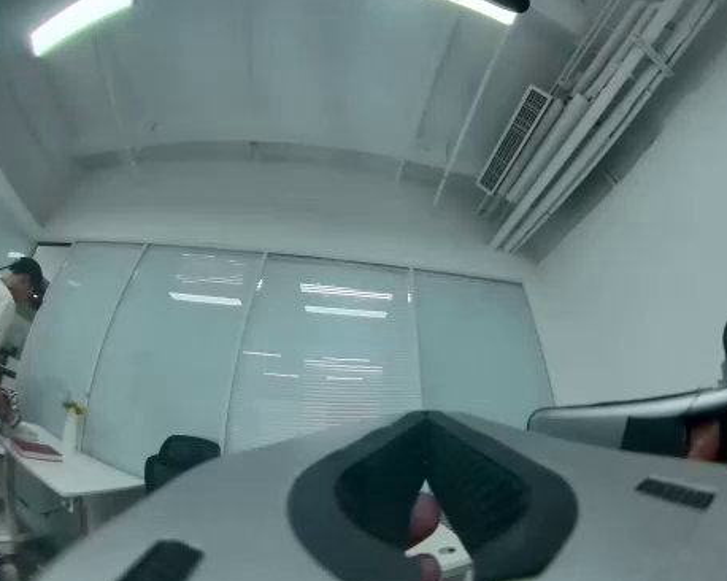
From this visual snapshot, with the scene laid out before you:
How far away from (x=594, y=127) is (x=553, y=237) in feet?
3.427

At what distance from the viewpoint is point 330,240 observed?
1802 millimetres

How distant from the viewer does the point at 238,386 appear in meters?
1.253

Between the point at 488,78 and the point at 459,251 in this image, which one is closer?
the point at 488,78

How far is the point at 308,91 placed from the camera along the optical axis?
158.9cm

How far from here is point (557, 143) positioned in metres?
1.139

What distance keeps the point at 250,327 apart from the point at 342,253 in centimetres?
78.4

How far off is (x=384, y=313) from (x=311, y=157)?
5.665 ft

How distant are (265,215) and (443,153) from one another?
1560 mm

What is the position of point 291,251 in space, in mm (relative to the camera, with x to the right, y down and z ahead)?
(-511, -271, 1707)

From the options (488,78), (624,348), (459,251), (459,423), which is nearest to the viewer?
(459,423)

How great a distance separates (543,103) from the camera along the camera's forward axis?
39.29 inches

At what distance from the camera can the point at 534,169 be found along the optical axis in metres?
1.333

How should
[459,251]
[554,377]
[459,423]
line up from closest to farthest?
[459,423]
[554,377]
[459,251]

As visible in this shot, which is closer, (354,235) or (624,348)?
(624,348)

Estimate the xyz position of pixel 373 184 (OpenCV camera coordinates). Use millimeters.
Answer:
(71, -1002, 2192)

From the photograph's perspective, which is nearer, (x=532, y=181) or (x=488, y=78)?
(x=488, y=78)

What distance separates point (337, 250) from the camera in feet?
5.778

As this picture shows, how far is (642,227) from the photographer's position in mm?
863

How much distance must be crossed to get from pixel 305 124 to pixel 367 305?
157.0cm

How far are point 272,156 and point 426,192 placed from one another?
157.0 cm

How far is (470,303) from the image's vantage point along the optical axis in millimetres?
1626

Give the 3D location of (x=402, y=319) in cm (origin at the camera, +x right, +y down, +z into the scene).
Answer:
(24.8, 19.2, 153.2)
